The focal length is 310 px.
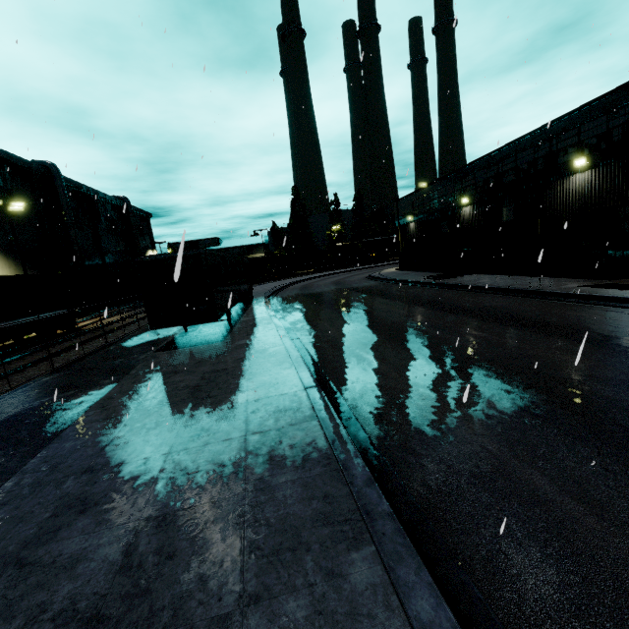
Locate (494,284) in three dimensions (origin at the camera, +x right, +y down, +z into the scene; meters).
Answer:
(10.08, -1.68, 17.58)

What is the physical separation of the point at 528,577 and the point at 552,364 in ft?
18.4

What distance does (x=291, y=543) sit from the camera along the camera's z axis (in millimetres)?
3182

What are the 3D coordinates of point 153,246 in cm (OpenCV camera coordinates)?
(-3134, -1332, 6134)

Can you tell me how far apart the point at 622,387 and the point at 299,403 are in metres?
5.94

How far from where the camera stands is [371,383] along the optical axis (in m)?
7.37

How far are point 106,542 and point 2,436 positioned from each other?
6.04 meters

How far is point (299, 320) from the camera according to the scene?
16.3 meters

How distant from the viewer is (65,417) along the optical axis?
8.27 meters

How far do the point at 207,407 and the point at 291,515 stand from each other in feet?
12.3

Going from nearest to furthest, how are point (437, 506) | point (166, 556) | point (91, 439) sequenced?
1. point (166, 556)
2. point (437, 506)
3. point (91, 439)

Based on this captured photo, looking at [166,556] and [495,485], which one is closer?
[166,556]

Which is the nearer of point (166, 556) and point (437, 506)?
point (166, 556)

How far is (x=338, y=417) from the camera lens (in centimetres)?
591

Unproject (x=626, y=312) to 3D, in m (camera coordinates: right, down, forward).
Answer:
(10.06, -0.08, 10.14)

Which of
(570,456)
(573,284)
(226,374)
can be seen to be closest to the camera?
(570,456)

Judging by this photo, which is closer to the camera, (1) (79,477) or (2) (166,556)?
(2) (166,556)

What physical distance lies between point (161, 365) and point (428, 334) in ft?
29.7

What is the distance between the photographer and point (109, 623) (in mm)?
2656

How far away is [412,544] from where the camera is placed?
2.97 meters

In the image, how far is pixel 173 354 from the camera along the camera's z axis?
38.5 ft

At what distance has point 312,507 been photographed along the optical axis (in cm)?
360

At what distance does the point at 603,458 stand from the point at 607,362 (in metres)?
3.84
